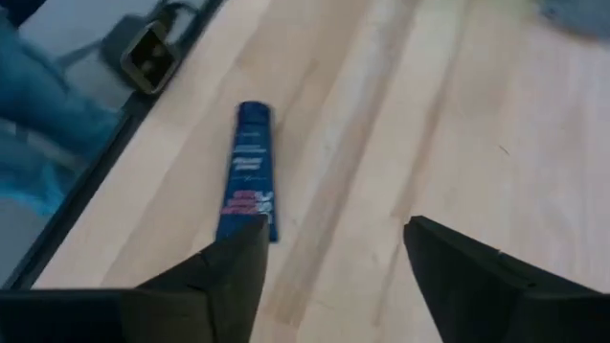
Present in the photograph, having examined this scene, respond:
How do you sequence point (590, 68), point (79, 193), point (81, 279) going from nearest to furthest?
point (81, 279) → point (79, 193) → point (590, 68)

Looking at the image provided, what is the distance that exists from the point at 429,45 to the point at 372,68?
6.0cm

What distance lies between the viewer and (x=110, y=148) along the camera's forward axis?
255 mm

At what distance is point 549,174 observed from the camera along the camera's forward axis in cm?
23.4

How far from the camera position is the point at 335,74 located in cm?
27.6

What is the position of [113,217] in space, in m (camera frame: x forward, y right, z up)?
(0.233, -0.145, -0.035)

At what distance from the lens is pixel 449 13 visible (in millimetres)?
298

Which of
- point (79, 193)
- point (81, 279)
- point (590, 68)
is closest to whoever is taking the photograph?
point (81, 279)

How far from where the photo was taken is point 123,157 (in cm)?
25.1

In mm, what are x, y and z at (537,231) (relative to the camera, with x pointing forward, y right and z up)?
(218, 166, -43)

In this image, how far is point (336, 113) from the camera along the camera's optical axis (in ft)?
0.854

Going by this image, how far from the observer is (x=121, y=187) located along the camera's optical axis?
24.2cm

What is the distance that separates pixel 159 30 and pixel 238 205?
156 mm

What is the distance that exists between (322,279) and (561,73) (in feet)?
0.892

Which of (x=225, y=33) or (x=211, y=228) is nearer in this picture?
(x=211, y=228)

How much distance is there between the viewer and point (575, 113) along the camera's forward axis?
0.252m

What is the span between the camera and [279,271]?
0.215 metres

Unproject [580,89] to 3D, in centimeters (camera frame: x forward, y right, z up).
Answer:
(26.1, 23.5, 7.0)

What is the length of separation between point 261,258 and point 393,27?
276 mm

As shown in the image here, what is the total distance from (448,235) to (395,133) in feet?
0.576

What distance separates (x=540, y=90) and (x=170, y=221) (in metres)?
0.322

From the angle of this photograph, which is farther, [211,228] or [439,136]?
[439,136]

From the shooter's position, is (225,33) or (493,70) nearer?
(493,70)
